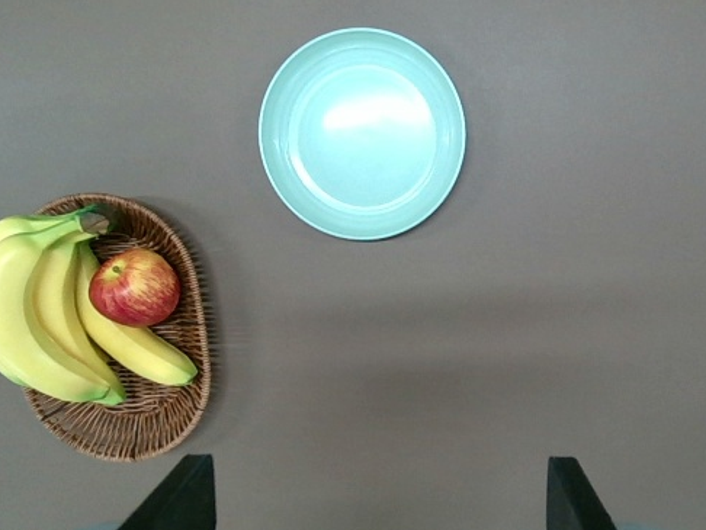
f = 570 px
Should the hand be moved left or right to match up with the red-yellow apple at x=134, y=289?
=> left
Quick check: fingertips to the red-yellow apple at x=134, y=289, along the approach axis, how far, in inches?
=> approximately 14.1 in
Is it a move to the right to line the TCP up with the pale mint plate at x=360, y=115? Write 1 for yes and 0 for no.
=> 0
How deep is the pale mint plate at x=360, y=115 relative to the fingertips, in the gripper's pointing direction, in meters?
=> approximately 0.403 m
